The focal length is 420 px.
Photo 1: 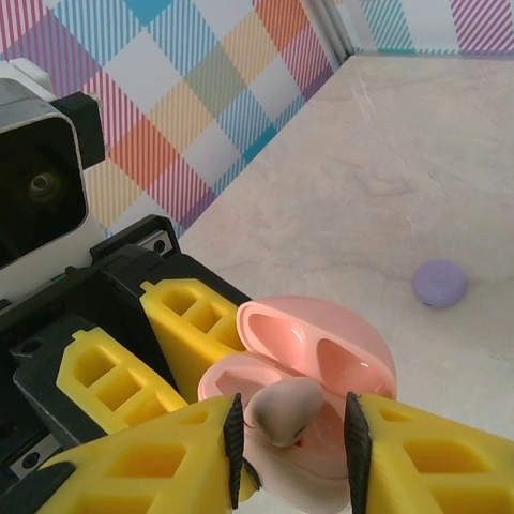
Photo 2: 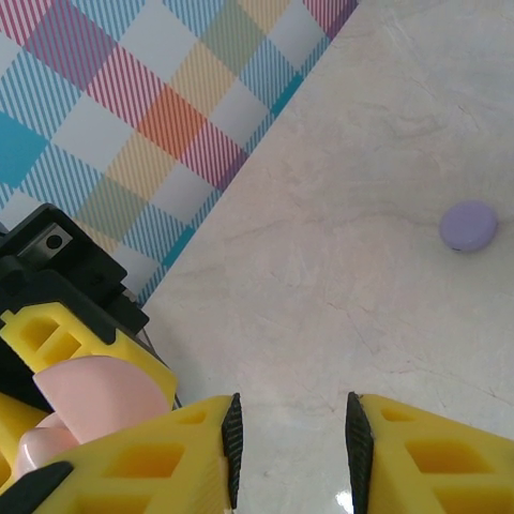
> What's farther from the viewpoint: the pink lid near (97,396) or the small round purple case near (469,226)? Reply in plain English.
Between the pink lid near (97,396) and the small round purple case near (469,226), the object deeper in the scene is the small round purple case.
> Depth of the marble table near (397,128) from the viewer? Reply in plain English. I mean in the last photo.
Relative to the camera, the marble table near (397,128) sits at a depth of 518 millimetres.
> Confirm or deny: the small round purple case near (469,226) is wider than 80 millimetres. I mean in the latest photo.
No
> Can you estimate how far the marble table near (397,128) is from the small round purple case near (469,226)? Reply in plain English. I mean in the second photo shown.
From the small round purple case near (469,226) to the marble table near (397,128) it is 196 millimetres.
